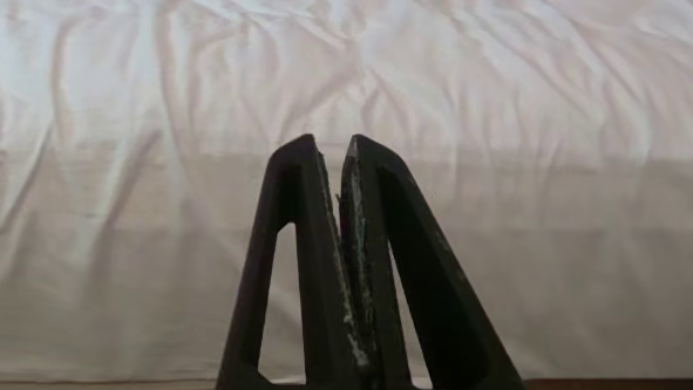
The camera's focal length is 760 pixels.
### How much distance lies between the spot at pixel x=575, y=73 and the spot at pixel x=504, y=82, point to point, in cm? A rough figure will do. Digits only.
6

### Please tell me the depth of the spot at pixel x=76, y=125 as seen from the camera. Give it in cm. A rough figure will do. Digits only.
53

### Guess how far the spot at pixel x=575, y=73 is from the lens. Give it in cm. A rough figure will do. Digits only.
62

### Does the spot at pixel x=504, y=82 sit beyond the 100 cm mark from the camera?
no

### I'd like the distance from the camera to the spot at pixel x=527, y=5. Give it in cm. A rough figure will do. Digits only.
70

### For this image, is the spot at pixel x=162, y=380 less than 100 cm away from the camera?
yes

